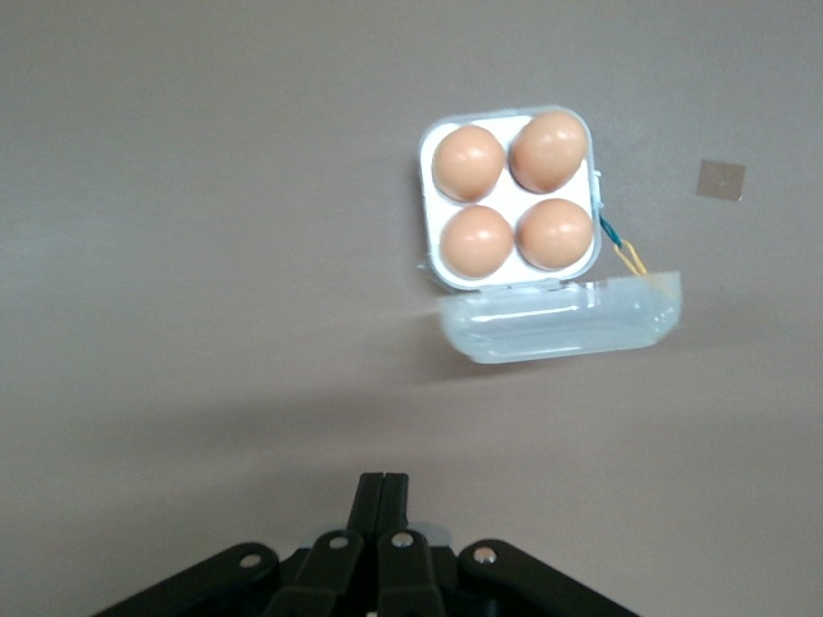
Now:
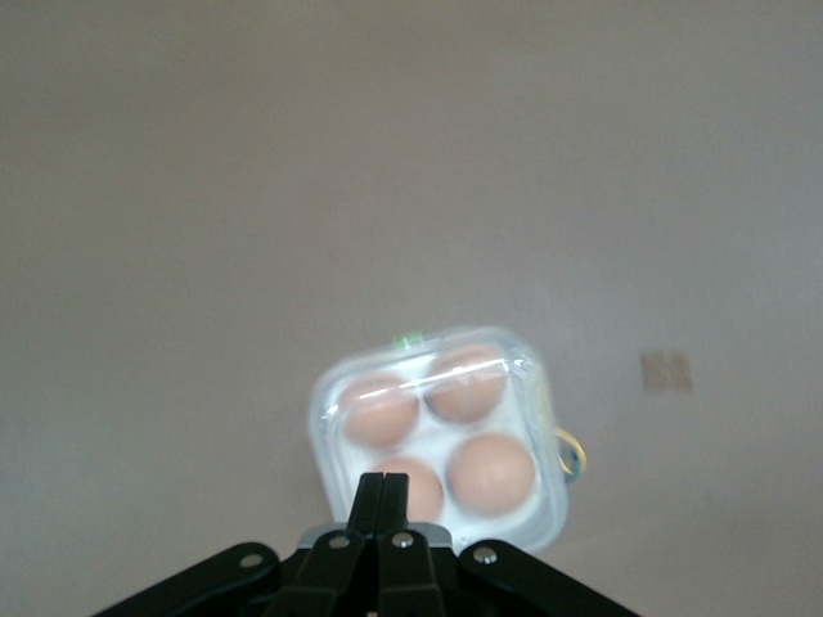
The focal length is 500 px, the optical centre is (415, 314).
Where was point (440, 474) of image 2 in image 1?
[513, 228]
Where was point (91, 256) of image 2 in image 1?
out of view
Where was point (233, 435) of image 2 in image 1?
[326, 177]
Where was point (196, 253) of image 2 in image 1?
out of view
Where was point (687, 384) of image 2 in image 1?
[735, 193]
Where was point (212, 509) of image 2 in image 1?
[307, 237]
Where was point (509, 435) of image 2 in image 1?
[575, 205]
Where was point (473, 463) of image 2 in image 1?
[543, 222]
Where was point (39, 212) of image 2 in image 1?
out of view
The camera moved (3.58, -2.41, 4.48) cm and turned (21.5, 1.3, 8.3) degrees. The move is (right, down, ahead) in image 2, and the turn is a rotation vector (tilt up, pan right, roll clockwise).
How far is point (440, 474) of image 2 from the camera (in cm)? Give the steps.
In image 1: (513, 228)
Lens distortion: small
With the camera's turn undone = (513, 228) rotated by (-21.5, -1.3, -8.3) degrees = (502, 405)
Parallax in y = 405 - 474 = -69 px
Pixels from centre = 405 - 314 = 91 px
Depth = (focal length · move down - pixels from centre · move ahead) / parallax = (500 · (-2.41) - 91 · 4.48) / (-69) = (-1205 - 407.68) / (-69) = -1612.68 / (-69) = 23.4 cm
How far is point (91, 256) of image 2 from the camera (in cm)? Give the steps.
In image 1: out of view, so can't triangulate
Depth ≈ 31.3 cm
